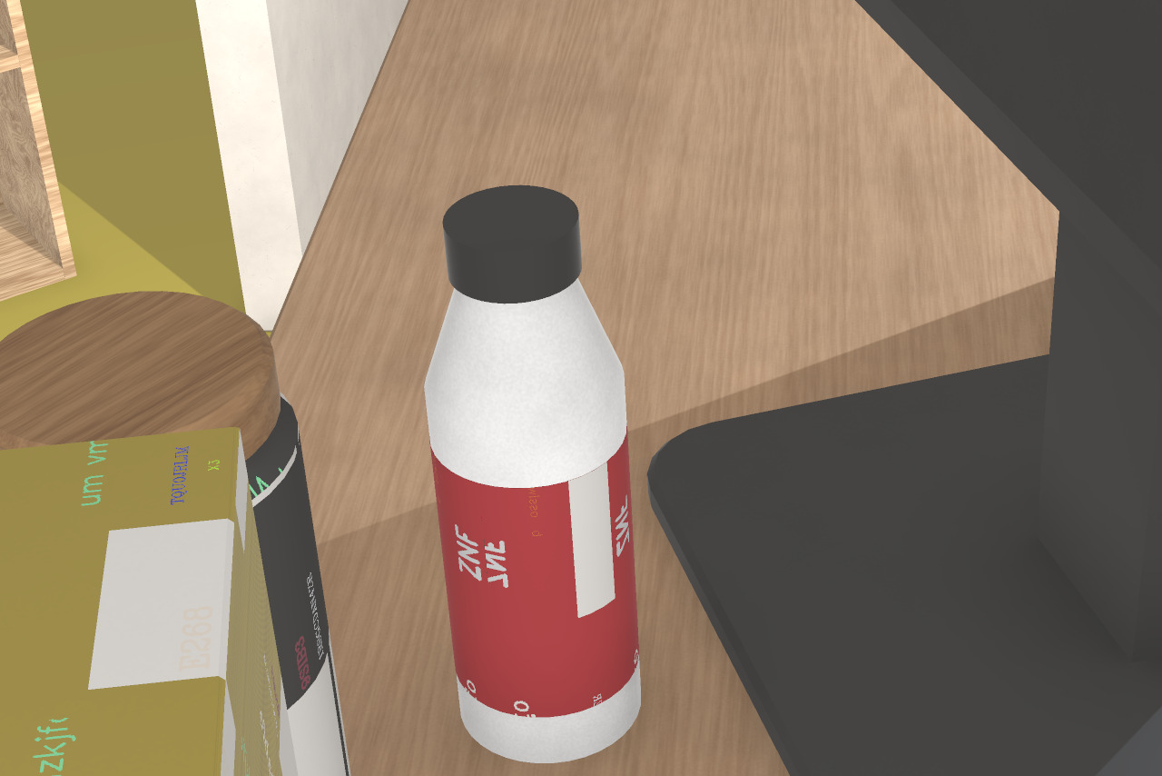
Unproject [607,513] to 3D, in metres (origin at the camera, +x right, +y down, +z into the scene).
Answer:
(0.006, 0.029, 0.514)

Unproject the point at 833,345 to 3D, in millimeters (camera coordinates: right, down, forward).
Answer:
(79, -13, 697)

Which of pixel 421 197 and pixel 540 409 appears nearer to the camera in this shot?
pixel 540 409

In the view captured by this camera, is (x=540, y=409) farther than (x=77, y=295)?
No

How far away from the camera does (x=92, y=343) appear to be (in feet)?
1.469

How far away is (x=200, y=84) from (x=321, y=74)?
22.28 inches

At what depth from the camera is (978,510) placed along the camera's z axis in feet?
1.986

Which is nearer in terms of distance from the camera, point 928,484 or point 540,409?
point 540,409

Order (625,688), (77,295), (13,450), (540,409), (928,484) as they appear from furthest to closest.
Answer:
(77,295), (928,484), (625,688), (540,409), (13,450)

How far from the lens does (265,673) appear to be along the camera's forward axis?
12.54 inches

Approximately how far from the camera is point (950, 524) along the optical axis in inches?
23.64

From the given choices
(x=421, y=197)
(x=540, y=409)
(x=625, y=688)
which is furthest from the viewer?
(x=421, y=197)

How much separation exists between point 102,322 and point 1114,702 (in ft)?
0.845

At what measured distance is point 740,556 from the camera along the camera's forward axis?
23.39 inches

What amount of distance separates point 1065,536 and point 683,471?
111 mm

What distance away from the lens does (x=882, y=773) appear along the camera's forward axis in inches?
20.55

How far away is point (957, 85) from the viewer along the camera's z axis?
1.848 feet

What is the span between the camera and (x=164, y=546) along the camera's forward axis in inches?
11.52

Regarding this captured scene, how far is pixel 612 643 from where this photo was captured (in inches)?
21.04

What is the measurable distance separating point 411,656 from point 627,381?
140 millimetres

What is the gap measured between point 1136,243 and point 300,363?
30.8 centimetres

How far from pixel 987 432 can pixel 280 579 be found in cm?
25.8

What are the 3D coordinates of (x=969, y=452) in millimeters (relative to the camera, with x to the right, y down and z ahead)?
(110, 18, 628)
